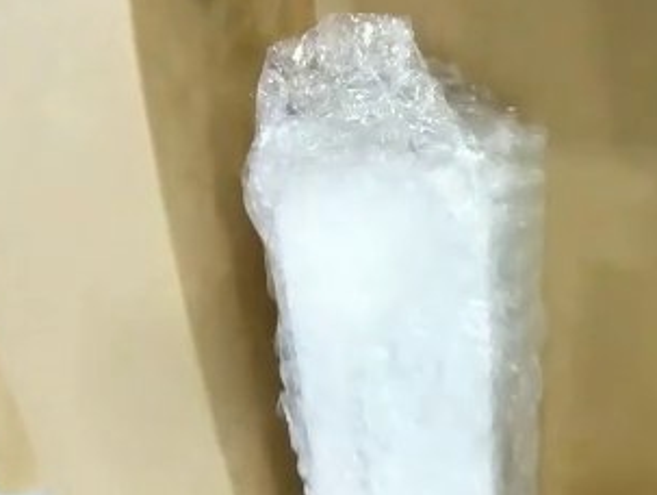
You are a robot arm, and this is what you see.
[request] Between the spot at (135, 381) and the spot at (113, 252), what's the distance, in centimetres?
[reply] 3.6 cm.
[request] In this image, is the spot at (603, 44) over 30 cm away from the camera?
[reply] No.
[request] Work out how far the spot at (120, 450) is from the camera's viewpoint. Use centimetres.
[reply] 21.9 cm.
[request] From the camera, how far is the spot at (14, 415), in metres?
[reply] 0.311 m.
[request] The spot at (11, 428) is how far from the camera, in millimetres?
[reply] 315 mm.
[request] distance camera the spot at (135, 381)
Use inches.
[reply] 7.9 in.
